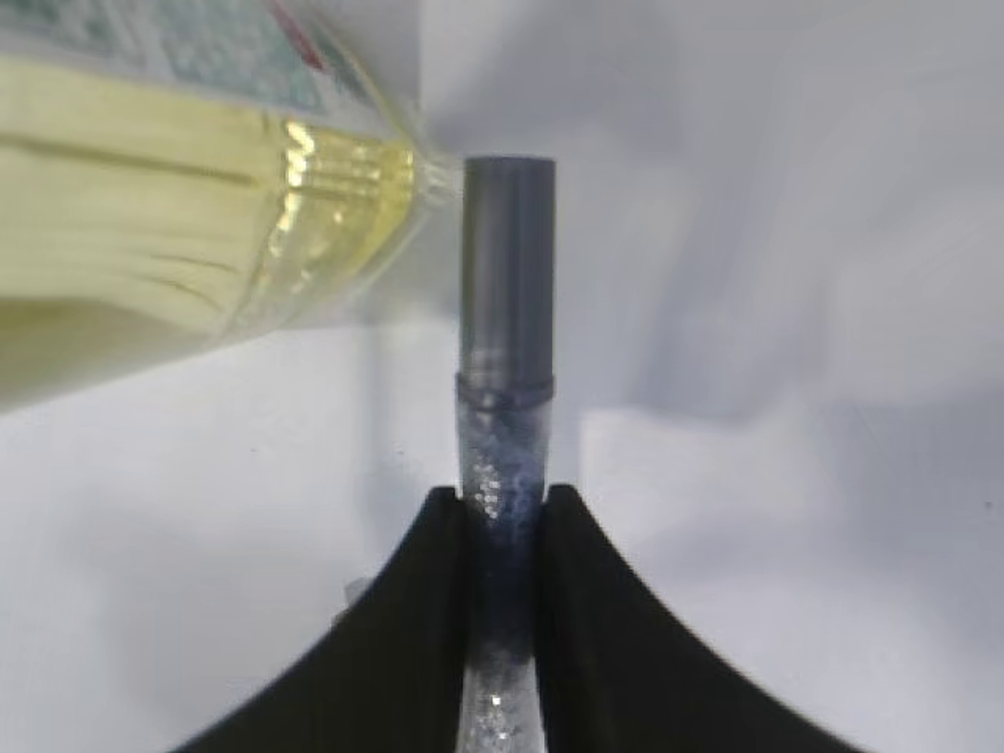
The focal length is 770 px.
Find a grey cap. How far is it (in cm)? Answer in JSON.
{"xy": [509, 267], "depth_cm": 10.2}
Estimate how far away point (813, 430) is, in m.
0.16
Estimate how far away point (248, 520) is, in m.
0.19
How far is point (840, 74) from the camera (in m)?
0.15
